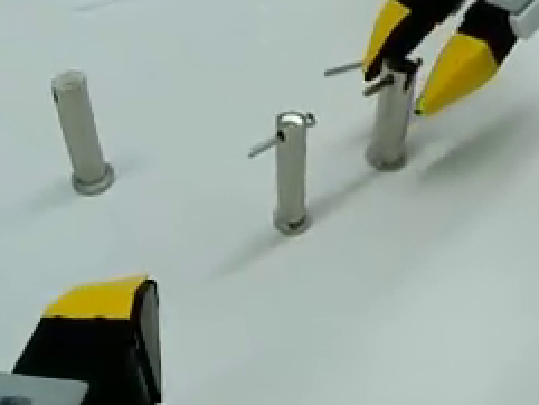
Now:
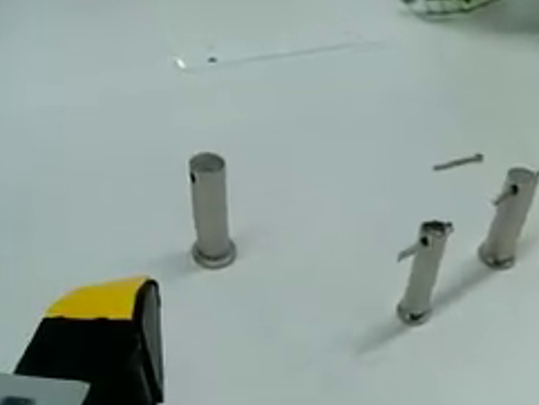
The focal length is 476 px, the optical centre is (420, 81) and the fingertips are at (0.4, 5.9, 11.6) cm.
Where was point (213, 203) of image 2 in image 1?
[80, 125]
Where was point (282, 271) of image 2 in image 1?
[161, 192]
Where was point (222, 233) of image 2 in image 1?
[95, 157]
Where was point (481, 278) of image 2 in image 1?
[367, 181]
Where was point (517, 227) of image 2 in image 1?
[402, 124]
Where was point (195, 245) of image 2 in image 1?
[73, 173]
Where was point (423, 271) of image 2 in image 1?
[290, 172]
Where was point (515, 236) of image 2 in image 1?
[401, 134]
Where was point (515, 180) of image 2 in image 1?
[391, 69]
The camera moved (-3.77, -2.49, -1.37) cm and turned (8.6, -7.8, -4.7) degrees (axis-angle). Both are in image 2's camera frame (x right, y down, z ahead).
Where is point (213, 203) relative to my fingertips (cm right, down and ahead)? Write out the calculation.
Same point in image 1: (80, 125)
Lens distortion: too large to triangulate
Depth ≈ 22.3 cm
Right of the camera ≈ -10.7 cm
Down from the camera ≈ 6.3 cm
From the fingertips = (right, down, depth) − fingertips = (-10.7, 6.3, 22.3) − (0.4, 5.9, 11.6) = (-11.1, 0.4, 10.7) cm
Between the fingers? no
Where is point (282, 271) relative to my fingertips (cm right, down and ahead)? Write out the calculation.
Same point in image 1: (161, 192)
Lens distortion: too large to triangulate
Depth ≈ 24.5 cm
Right of the camera ≈ -7.8 cm
Down from the camera ≈ 10.8 cm
From the fingertips = (right, down, depth) − fingertips = (-7.8, 10.8, 24.5) − (0.4, 5.9, 11.6) = (-8.2, 4.9, 12.9) cm
Between the fingers? no
